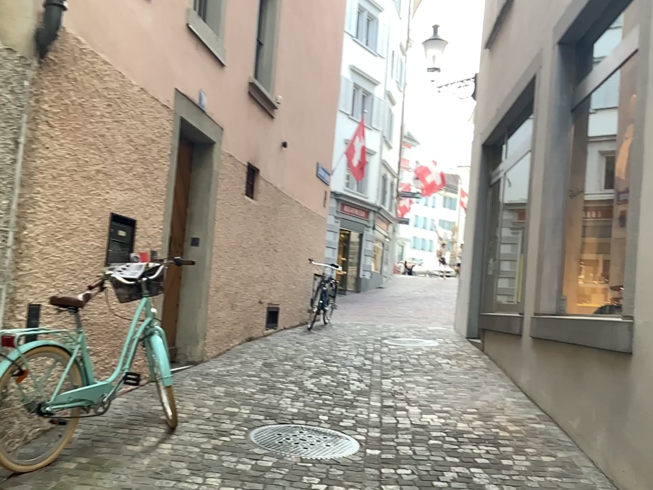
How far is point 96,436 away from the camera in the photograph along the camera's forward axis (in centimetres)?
450

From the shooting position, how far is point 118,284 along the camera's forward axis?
470 cm

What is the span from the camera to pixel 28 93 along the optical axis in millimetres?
4072

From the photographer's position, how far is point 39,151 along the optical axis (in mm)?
4221

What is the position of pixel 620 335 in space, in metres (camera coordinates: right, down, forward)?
(1.67, 0.52, 4.40)

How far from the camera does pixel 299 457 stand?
173 inches

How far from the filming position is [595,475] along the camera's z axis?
4286 millimetres

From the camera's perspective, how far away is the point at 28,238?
4.19 m

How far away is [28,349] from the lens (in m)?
3.86

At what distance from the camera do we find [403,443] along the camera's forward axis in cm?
485
